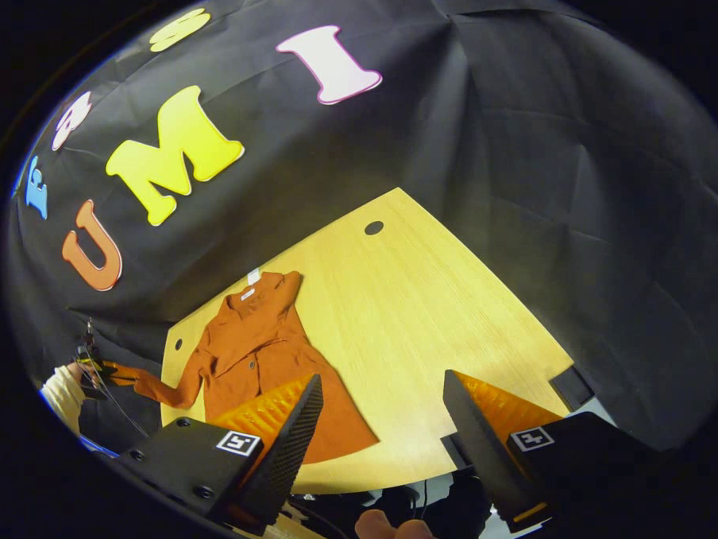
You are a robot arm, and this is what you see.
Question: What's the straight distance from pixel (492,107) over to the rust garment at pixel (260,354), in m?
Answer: 1.011 meters

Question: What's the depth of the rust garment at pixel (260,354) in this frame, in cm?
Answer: 53.5 centimeters

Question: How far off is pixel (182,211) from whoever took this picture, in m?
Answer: 0.567 meters

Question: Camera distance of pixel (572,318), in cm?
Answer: 69.0 centimeters

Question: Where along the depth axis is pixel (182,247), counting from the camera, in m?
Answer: 0.638 meters

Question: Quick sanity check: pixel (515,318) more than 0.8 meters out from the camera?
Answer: no

